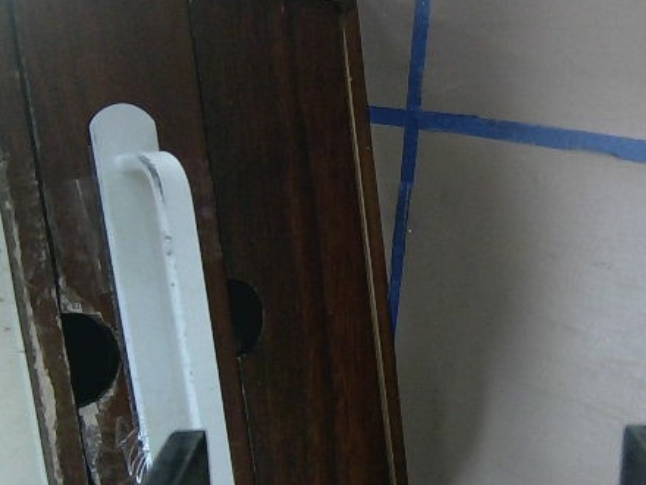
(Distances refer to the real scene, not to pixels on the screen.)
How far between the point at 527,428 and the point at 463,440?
4.5 centimetres

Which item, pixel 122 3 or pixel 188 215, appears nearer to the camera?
pixel 188 215

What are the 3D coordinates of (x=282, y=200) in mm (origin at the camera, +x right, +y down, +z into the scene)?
(-20, -21, 353)

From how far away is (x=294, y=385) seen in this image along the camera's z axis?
1.164ft

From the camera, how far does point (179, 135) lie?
0.313 meters

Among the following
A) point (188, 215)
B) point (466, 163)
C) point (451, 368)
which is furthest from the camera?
point (451, 368)

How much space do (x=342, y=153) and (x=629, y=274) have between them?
163mm

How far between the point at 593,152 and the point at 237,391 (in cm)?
20.0

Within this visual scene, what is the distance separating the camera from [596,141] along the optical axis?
0.306 metres

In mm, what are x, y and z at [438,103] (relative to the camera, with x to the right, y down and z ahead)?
(61, -73, 363)

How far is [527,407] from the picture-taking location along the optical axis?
0.351 m

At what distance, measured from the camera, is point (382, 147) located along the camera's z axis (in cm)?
39.4

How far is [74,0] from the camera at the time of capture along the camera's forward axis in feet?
0.922

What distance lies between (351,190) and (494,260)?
0.089 meters

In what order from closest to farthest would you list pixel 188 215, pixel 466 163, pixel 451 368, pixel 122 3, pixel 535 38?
pixel 188 215
pixel 122 3
pixel 535 38
pixel 466 163
pixel 451 368

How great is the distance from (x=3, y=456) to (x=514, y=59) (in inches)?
10.97

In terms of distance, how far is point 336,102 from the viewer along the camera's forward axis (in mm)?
381

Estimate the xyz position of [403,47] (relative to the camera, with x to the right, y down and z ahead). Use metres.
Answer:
(0.044, -0.105, 0.375)

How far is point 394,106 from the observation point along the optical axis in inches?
15.11

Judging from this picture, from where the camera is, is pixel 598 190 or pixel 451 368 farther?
pixel 451 368

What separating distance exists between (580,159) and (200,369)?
19.3 centimetres

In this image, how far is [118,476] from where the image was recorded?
28.6 cm

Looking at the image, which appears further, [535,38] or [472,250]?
[472,250]
